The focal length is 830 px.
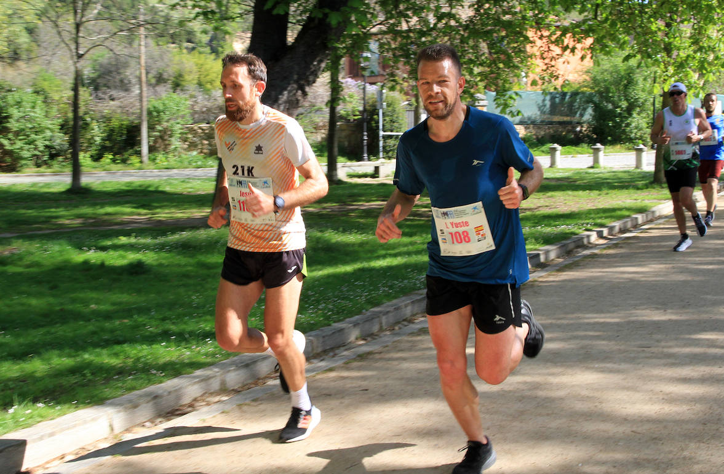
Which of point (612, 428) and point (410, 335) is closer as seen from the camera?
point (612, 428)

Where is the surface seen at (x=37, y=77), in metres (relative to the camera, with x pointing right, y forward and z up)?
(-12.26, 31.50, 6.03)

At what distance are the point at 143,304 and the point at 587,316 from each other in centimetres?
393

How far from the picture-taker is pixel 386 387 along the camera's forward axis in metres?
5.26

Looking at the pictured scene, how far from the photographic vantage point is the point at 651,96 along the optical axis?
4222 cm

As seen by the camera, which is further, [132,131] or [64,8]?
[132,131]

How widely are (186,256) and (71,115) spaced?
2502 centimetres

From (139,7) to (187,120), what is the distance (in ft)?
50.5

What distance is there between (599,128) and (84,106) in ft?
85.2

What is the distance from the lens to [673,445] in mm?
4036

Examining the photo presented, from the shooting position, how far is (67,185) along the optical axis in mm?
22601

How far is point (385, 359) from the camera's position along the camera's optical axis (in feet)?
19.6

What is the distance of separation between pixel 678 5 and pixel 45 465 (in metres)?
13.0

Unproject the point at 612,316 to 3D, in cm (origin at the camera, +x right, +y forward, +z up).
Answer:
(212, 696, -67)

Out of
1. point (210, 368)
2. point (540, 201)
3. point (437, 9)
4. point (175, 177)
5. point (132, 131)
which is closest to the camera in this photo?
point (210, 368)

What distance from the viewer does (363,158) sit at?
33194 mm

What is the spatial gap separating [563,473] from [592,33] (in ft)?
37.4

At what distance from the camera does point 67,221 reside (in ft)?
46.4

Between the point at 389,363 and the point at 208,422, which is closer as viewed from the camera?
the point at 208,422

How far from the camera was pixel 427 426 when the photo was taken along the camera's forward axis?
4.49m

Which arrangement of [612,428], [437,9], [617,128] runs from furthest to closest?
[617,128], [437,9], [612,428]

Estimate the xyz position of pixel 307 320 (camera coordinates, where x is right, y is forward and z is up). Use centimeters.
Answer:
(-44, 671, -68)

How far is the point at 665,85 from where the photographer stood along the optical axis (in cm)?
1801
